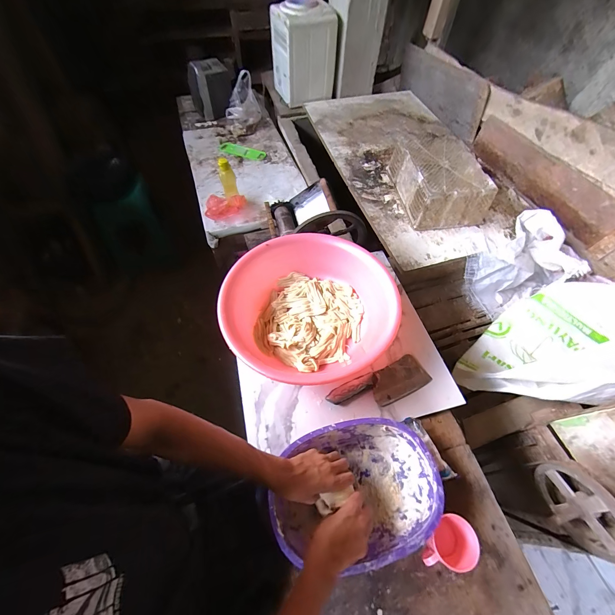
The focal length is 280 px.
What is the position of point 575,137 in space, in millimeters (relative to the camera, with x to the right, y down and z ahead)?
(1130, -716, 1195)

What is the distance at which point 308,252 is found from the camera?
31.38 inches

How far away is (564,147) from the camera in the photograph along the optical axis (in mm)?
1251

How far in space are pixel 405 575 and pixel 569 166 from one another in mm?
1679

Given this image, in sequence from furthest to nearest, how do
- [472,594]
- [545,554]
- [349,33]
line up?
1. [349,33]
2. [545,554]
3. [472,594]

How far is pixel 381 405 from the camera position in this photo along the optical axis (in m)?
0.64

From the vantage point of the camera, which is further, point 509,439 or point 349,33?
point 349,33

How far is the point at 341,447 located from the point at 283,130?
1.84 meters

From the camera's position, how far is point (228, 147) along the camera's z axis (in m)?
1.61

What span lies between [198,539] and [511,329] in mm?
1107

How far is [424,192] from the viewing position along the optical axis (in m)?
1.19

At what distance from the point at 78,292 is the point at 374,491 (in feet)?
6.39

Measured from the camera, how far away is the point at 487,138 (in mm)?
1551

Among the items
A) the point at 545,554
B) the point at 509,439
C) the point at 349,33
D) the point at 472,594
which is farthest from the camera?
the point at 349,33

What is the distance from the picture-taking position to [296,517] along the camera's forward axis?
1.783 feet

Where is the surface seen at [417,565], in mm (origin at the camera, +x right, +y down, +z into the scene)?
(198, 463, 508)

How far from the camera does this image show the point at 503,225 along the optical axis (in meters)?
1.30

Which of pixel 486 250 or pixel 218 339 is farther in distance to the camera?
pixel 218 339

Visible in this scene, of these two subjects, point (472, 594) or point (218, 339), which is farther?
point (218, 339)

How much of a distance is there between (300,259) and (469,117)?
159.8 centimetres

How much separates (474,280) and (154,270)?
1788 mm

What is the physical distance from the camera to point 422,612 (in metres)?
0.48

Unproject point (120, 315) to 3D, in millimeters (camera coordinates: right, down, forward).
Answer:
(-1145, 51, 1736)
